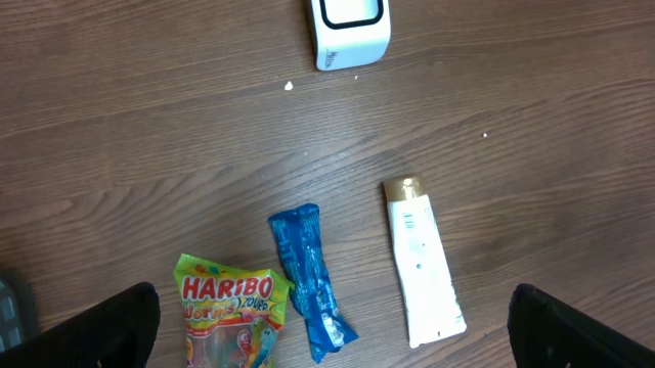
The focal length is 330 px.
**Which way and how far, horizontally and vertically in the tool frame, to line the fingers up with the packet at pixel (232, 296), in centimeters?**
Aligning the claw with the packet at pixel (232, 296) in the tool frame takes 10.5 centimeters to the left and 19.7 centimeters down.

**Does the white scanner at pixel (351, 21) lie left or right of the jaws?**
Right, no doubt.

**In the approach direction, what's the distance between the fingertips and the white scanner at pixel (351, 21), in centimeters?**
Approximately 34.7 centimeters.

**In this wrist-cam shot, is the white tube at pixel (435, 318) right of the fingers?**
yes

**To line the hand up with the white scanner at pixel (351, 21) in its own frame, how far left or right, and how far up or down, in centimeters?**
Move the gripper 2.5 centimeters to the right and 7.3 centimeters up.

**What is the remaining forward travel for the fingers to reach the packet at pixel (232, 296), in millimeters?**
About 201 millimeters.

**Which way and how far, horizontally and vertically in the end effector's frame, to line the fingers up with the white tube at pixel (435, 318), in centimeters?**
Aligning the claw with the white tube at pixel (435, 318) in the tool frame takes 13.3 centimeters to the right and 25.9 centimeters down.

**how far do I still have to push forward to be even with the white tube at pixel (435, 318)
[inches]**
9.0 inches from the fingertips.

